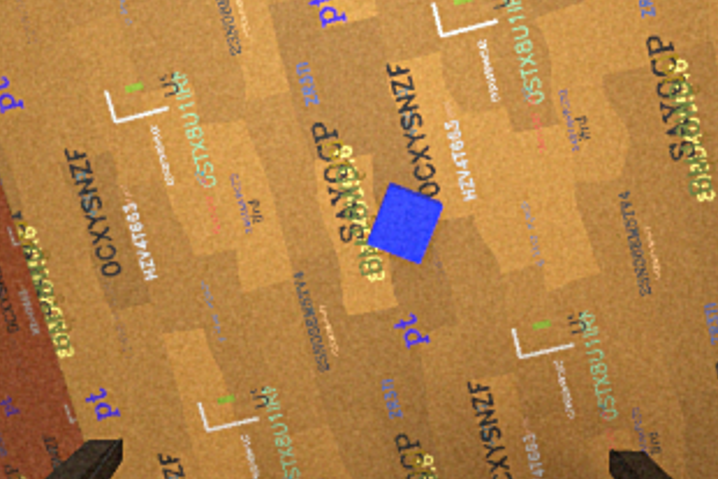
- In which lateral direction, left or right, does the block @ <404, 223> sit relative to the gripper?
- Right.
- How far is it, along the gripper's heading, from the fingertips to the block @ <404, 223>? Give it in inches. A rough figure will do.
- 9 in.
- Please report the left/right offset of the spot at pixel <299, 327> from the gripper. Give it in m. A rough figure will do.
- Left: 0.04 m.
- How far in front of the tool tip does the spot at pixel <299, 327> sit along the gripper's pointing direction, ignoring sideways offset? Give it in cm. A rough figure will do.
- 24 cm.
